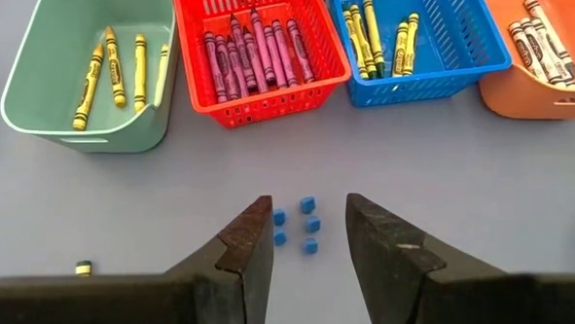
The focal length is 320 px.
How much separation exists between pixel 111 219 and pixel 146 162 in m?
0.05

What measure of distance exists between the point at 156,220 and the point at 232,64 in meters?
0.15

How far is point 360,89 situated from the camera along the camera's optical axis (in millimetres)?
229

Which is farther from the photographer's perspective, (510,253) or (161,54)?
(161,54)

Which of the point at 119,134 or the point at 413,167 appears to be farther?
the point at 413,167

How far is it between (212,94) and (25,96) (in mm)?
135

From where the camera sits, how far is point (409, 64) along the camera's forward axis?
0.28m

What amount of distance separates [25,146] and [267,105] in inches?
8.45

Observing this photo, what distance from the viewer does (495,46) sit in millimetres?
233

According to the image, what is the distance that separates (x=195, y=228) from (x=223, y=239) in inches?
7.02

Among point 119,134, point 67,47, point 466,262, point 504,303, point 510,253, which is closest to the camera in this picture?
point 504,303

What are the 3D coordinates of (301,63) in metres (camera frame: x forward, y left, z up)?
(0.284, -0.012, 0.088)

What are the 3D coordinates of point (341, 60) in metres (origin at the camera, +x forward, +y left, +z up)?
(0.227, -0.039, 0.072)

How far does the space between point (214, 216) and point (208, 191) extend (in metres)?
0.02

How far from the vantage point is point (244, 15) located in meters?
0.31

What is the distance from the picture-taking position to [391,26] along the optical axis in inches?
12.02

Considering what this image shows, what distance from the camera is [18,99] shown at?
21.9 centimetres

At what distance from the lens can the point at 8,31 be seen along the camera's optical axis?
0.31 meters

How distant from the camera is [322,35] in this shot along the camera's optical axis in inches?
9.98

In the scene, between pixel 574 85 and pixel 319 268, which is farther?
pixel 574 85

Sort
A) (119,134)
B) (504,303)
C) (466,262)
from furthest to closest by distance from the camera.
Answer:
(119,134) → (466,262) → (504,303)

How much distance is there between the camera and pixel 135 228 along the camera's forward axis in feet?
0.79

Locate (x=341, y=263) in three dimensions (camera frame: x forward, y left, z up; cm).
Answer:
(23.1, -3.9, -7.3)
